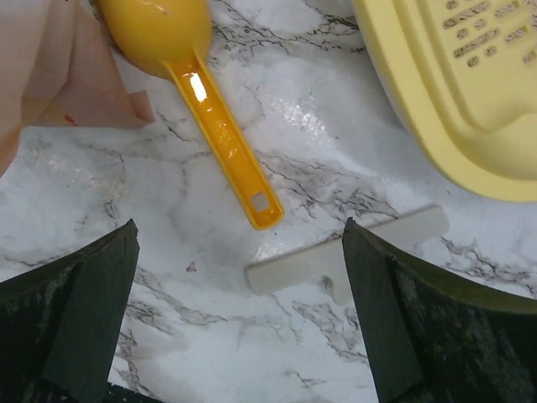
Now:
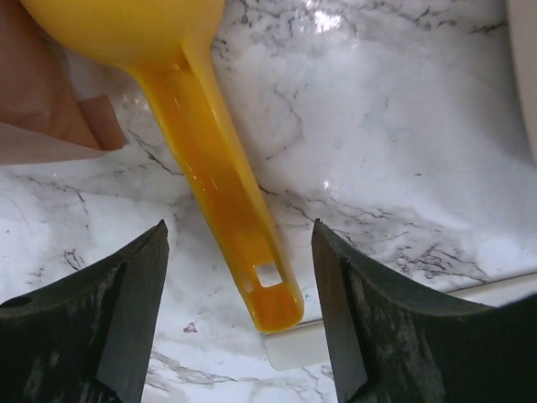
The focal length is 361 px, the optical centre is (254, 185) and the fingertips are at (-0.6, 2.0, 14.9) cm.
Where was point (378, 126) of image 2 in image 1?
[307, 106]
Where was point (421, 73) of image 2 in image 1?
[327, 75]
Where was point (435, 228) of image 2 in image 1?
[355, 175]
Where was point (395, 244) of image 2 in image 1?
[331, 189]
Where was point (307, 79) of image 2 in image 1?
[263, 79]
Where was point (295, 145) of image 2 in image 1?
[259, 119]
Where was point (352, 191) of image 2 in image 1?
[297, 150]
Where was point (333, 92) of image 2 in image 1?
[279, 86]
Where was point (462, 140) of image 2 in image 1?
[358, 114]
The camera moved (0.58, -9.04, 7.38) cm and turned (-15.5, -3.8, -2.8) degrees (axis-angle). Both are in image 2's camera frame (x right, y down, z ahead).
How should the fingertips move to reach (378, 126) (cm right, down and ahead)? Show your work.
Same point in image 1: (307, 106)
Lens distortion: small
With the camera's turn undone = (307, 106) rotated by (15.5, 3.8, 2.8) degrees = (346, -4)
Disparity in y = -4 − 126 = -130 px
Pixels from centre = -4 − 185 = -189 px
Depth = (focal length × move down − pixels from centre × move ahead) ÷ disparity = (361 × (-9.04) − (-189) × 7.38) ÷ (-130) = (-3263.44 − (-1394.82)) ÷ (-130) = -1868.62 ÷ (-130) = 14.4 cm
Right of the camera = (x − centre x) × depth ÷ focal length = (378 − 254) × 14.4 ÷ 361 = 4.9 cm
Down from the camera = (y − centre y) × depth ÷ focal length = (126 − 185) × 14.4 ÷ 361 = -2.4 cm
From the fingertips = (right, down, depth) − fingertips = (4.9, -2.4, 14.4) − (-0.6, 2.0, 14.9) = (5.5, -4.4, -0.5) cm
Between the fingers? no
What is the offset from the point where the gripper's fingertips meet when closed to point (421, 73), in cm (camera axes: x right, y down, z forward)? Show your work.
Same point in image 1: (327, 75)
Lens distortion: small
With the camera's turn undone = (327, 75) rotated by (15.5, 3.8, 2.8) degrees = (373, -43)
Disparity in y = -43 − 73 = -116 px
Pixels from centre = -43 − 185 = -228 px
Depth = (focal length × move down − pixels from centre × move ahead) ÷ disparity = (361 × (-9.04) − (-228) × 7.38) ÷ (-116) = (-3263.44 − (-1682.64)) ÷ (-116) = -1580.8 ÷ (-116) = 13.6 cm
Right of the camera = (x − centre x) × depth ÷ focal length = (421 − 254) × 13.6 ÷ 361 = 6.3 cm
Down from the camera = (y − centre y) × depth ÷ focal length = (73 − 185) × 13.6 ÷ 361 = -4.2 cm
From the fingertips = (right, down, depth) − fingertips = (6.3, -4.2, 13.6) − (-0.6, 2.0, 14.9) = (6.9, -6.2, -1.3) cm
Between the fingers? no
